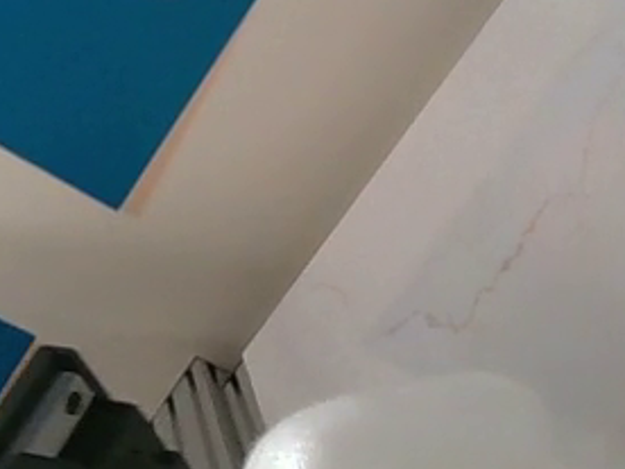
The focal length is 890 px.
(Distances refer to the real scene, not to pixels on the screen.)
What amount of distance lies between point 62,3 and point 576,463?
0.460 meters

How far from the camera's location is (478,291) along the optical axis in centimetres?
48.0

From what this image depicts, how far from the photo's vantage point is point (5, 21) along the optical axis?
61.7cm

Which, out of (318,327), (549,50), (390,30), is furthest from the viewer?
(390,30)

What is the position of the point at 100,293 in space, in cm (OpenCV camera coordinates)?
(-16.8, 4.7, 70.4)

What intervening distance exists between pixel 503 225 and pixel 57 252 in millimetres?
357

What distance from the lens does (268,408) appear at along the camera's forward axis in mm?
607

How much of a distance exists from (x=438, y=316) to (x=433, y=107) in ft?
0.616

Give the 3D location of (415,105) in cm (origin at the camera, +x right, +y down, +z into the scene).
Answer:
(8.2, -10.3, 71.7)

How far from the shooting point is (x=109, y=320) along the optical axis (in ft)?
2.346

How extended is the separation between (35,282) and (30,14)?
201 millimetres

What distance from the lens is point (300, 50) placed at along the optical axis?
0.678m

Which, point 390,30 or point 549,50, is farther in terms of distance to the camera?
point 390,30

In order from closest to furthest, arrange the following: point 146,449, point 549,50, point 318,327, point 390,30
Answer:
point 146,449 → point 549,50 → point 318,327 → point 390,30

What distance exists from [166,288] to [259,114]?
0.159 metres

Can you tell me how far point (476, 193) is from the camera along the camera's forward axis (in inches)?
20.87

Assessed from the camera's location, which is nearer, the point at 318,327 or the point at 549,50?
the point at 549,50

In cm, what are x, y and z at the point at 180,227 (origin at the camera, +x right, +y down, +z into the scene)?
(-10.4, -0.5, 70.3)

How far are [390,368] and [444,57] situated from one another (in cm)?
29.8

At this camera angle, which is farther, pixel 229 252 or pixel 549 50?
pixel 229 252

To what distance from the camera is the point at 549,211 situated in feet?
1.525

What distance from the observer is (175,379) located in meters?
0.750

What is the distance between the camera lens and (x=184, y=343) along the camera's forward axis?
740mm
